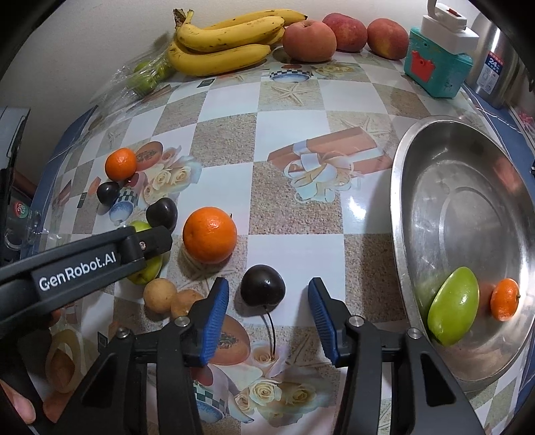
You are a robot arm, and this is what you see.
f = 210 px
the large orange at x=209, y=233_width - 35 millimetres
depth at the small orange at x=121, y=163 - 167 millimetres
